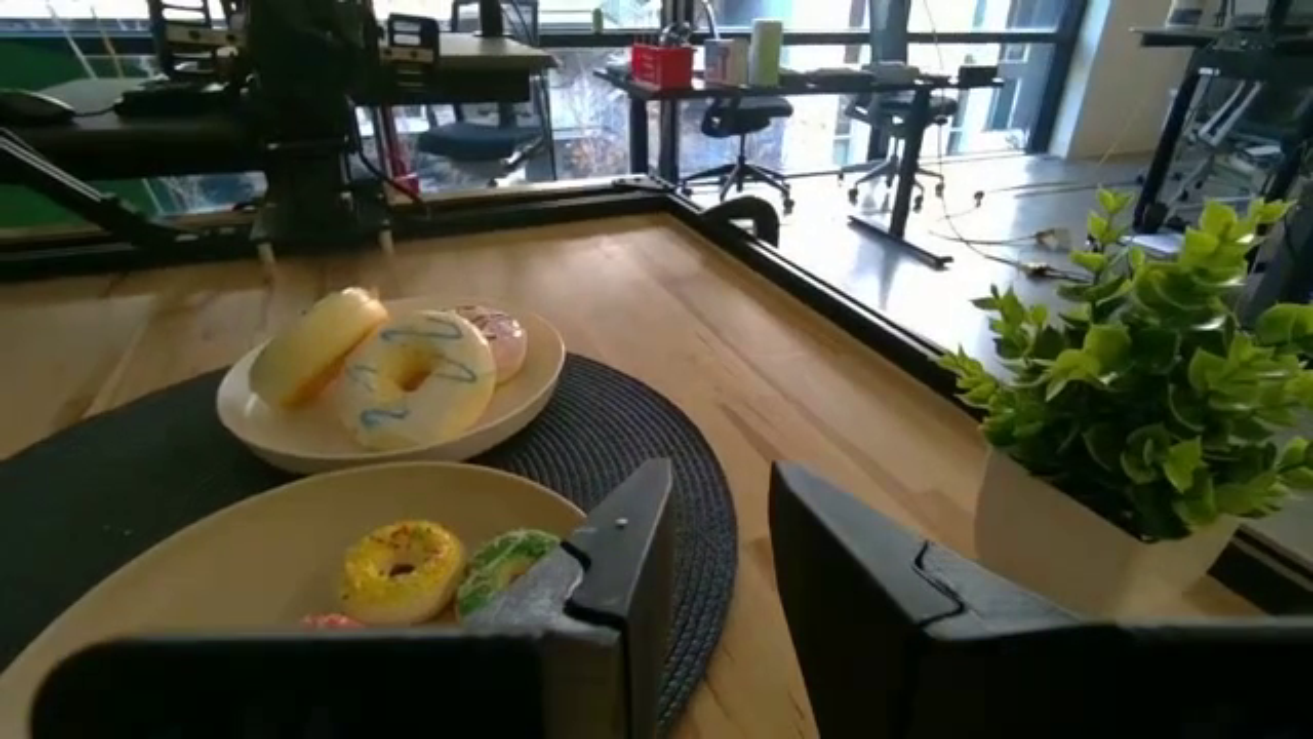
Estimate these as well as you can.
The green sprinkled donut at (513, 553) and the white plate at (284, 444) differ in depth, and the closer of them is the green sprinkled donut.
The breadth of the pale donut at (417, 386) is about 8.7 centimetres.
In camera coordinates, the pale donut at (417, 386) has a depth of 36.0 centimetres.
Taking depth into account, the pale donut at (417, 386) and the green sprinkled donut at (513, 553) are 13.8 centimetres apart.
